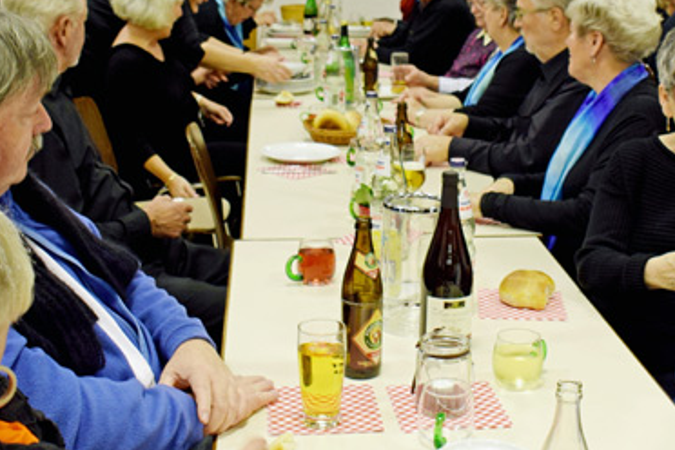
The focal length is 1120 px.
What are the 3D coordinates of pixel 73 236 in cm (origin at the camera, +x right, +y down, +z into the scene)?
(-51, 2, 222)

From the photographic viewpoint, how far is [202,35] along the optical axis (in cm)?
592

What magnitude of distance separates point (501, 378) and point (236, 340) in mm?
534

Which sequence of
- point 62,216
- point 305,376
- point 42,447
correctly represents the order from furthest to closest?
point 62,216 → point 305,376 → point 42,447

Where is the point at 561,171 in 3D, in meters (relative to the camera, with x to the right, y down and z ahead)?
(0.66, -0.16, 3.24)

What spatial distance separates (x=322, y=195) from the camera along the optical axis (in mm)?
3377

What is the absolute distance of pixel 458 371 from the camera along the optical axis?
182 cm

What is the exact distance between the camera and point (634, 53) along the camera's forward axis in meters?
3.13

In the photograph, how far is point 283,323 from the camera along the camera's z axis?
7.49 feet

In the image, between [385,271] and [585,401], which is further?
[385,271]

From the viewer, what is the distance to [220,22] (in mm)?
6803

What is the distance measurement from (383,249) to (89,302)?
0.64m

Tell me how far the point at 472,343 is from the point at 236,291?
571 millimetres

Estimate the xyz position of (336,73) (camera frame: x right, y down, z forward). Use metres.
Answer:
(0.00, -0.82, 6.06)

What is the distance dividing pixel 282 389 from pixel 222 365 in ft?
0.39

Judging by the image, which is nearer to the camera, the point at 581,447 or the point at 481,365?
the point at 581,447

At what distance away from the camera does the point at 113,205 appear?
3.33 metres

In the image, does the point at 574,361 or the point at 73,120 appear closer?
the point at 574,361

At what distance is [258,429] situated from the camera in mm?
1846

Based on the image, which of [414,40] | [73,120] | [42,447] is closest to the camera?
[42,447]

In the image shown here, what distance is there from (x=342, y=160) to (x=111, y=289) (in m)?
1.67

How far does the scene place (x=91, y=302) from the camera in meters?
2.10

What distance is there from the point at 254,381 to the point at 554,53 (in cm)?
229
